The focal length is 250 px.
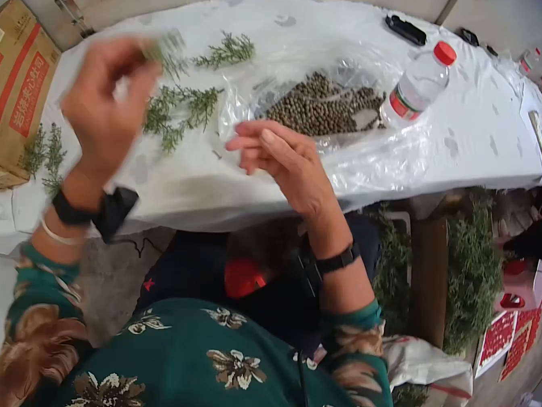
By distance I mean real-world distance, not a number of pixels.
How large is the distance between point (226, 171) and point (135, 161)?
0.537 feet

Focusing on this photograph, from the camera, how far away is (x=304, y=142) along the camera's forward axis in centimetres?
27.5

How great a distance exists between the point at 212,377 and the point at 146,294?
0.378 metres

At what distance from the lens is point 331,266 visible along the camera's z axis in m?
0.316

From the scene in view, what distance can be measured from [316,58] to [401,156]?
0.246 meters

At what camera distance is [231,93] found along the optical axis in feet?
1.241

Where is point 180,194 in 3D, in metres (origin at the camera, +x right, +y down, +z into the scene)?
(-0.141, -0.015, 0.372)

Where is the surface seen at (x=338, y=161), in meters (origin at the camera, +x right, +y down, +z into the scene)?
(0.112, -0.067, 0.392)

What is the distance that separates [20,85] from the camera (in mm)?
279

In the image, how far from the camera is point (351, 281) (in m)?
0.321

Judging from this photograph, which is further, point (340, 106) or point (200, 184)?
point (340, 106)

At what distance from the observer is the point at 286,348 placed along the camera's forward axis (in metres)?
0.291

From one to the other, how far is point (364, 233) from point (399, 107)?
22.2 centimetres

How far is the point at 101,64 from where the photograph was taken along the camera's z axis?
120 millimetres

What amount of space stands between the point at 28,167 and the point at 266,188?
20.35 inches

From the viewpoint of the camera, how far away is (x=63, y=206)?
7.29 inches

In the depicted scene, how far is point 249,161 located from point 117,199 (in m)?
0.161

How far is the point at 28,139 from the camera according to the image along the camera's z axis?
332mm

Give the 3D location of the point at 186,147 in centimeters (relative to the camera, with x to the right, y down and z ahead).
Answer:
(-13.9, -9.4, 38.9)
